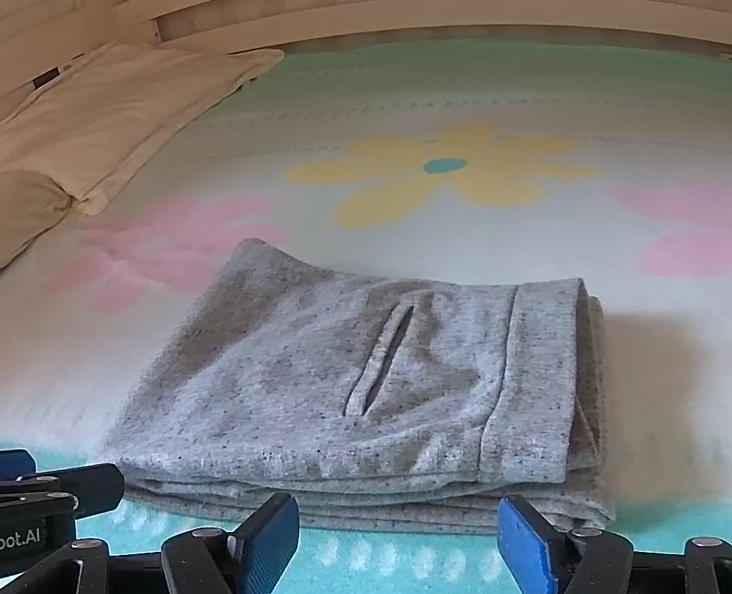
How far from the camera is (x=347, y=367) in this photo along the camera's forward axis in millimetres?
343

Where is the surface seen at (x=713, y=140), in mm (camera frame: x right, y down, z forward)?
(426, -217, 580)

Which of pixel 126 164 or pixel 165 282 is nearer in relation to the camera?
pixel 165 282

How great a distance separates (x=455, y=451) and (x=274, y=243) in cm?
30.1

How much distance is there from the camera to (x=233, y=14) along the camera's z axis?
1.131 meters

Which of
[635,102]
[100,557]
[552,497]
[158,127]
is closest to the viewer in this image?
[100,557]

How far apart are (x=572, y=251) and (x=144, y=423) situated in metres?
0.350

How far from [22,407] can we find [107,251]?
237 millimetres

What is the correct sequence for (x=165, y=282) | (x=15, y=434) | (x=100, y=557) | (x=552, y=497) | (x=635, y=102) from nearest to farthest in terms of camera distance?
(x=100, y=557) < (x=552, y=497) < (x=15, y=434) < (x=165, y=282) < (x=635, y=102)

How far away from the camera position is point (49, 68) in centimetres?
100.3

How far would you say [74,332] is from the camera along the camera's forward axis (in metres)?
0.464

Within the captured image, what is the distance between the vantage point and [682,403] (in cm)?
28.5

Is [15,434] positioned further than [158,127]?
No

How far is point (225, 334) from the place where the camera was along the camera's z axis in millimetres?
410

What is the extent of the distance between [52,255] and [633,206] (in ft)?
2.150

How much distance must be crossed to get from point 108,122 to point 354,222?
57.1cm

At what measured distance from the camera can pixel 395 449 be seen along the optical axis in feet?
0.926

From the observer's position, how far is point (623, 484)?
0.821 feet

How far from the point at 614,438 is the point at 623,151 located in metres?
0.416

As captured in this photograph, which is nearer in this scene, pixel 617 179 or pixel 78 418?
pixel 78 418

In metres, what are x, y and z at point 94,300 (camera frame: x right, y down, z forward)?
(-0.267, -0.005, 0.502)

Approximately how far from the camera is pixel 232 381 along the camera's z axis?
1.178ft

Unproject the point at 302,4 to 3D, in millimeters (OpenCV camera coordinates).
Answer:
(-145, -648, 1087)
